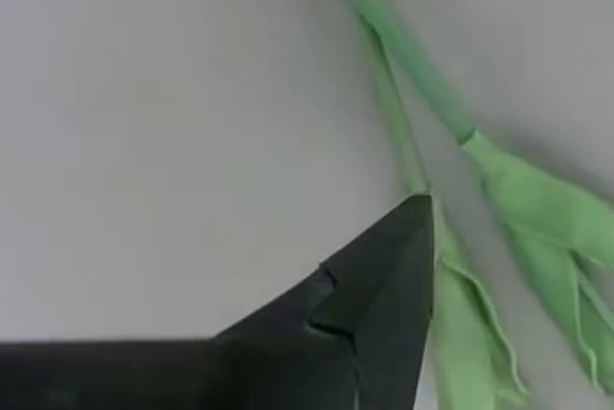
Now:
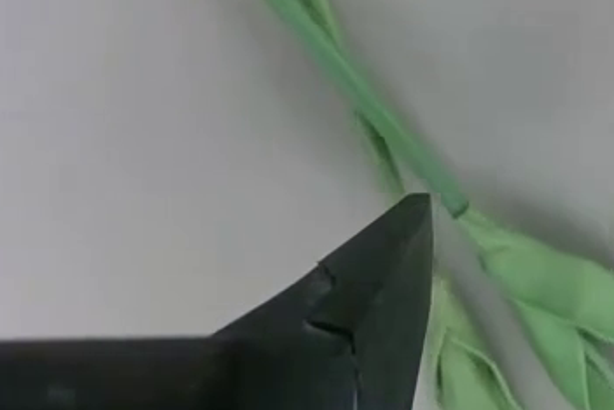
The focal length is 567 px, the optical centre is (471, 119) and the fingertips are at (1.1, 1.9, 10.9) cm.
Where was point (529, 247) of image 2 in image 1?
[528, 172]
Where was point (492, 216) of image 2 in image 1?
[496, 141]
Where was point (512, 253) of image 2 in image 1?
[512, 178]
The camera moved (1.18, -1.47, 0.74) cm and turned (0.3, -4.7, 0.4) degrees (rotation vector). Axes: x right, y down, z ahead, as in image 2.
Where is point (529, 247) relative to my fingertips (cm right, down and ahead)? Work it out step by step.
Match in image 1: (528, 172)
Lens distortion: small
With the camera's turn undone = (528, 172) rotated by (-0.3, 4.7, -0.4) degrees = (576, 175)
Shift in y = 175 - 247 = -72 px
Pixels from centre = 175 - 119 = 56 px
Depth = (focal length * move down - pixels from centre * move ahead) / shift = (567 * (-1.47) - 56 * 0.74) / (-72) = (-833.49 - 41.44) / (-72) = -874.93 / (-72) = 12.2 cm
Right of the camera = (x - centre x) * depth / focal length = (529 - 471) * 12.2 / 567 = 1.2 cm
Down from the camera = (y - centre y) * depth / focal length = (247 - 119) * 12.2 / 567 = 2.8 cm
From the fingertips = (right, down, depth) - fingertips = (1.2, 2.8, 12.2) - (1.1, 1.9, 10.9) = (0.1, 0.9, 1.3) cm
If I closed now, would that point be between the fingertips? maybe
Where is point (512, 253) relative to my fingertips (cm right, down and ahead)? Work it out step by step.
Match in image 1: (512, 178)
Lens distortion: small
With the camera's turn undone = (512, 178) rotated by (-0.3, 4.7, -0.4) degrees = (560, 181)
Shift in y = 181 - 253 = -72 px
Pixels from centre = 181 - 119 = 62 px
Depth = (focal length * move down - pixels from centre * move ahead) / shift = (567 * (-1.47) - 62 * 0.74) / (-72) = (-833.49 - 45.88) / (-72) = -879.37 / (-72) = 12.2 cm
Right of the camera = (x - centre x) * depth / focal length = (512 - 471) * 12.2 / 567 = 0.9 cm
Down from the camera = (y - centre y) * depth / focal length = (253 - 119) * 12.2 / 567 = 2.9 cm
From the fingertips = (right, down, depth) - fingertips = (0.9, 2.9, 12.2) - (1.1, 1.9, 10.9) = (-0.2, 1.0, 1.3) cm
If I closed now, would that point be between the fingertips? maybe
